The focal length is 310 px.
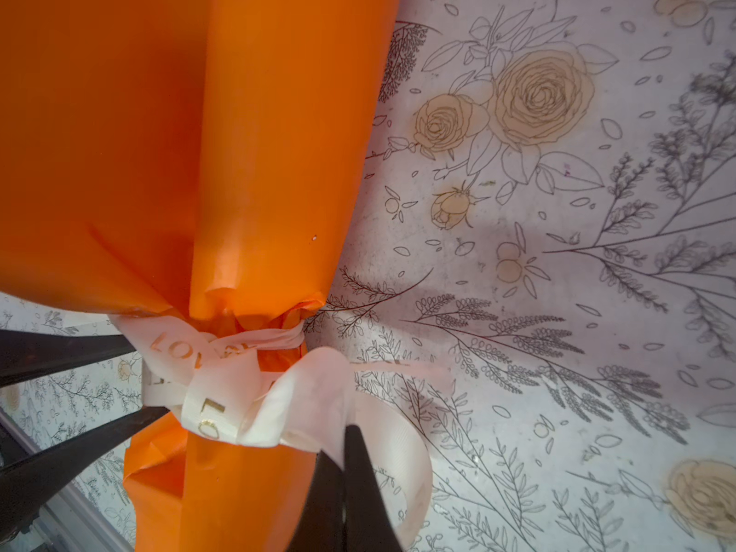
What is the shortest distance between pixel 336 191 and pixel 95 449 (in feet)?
0.438

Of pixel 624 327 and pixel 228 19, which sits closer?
pixel 228 19

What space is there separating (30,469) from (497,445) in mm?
183

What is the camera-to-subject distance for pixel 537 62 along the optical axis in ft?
0.460

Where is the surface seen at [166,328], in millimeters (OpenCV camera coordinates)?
(-90, 22, 131)

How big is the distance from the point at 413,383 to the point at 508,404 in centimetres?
4.4

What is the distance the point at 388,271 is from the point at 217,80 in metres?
0.110

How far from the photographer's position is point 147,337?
0.128 metres

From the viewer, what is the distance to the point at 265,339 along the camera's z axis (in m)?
0.151

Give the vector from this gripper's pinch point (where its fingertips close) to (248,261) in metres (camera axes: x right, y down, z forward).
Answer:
(-0.041, -0.054, 0.029)

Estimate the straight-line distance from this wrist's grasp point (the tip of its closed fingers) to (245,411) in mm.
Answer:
41

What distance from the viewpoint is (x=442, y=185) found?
0.514ft

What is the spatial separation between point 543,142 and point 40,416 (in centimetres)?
51.3

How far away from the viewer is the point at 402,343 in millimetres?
167

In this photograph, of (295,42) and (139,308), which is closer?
(295,42)

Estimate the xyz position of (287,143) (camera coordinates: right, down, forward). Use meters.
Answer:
(-0.031, -0.047, 0.114)

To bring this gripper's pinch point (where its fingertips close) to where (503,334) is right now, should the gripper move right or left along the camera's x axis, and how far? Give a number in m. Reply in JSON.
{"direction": "right", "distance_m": 0.070}

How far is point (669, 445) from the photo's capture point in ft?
0.428

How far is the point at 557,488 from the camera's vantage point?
14.4cm

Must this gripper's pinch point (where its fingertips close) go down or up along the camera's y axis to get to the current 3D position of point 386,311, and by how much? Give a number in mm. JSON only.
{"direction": "up", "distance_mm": 31}

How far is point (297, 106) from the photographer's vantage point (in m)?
0.111

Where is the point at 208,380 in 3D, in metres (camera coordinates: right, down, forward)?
(-0.063, 0.038, 0.118)

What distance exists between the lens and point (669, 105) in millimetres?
126

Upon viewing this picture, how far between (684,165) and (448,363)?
11.7 centimetres

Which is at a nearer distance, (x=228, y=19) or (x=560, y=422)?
(x=228, y=19)
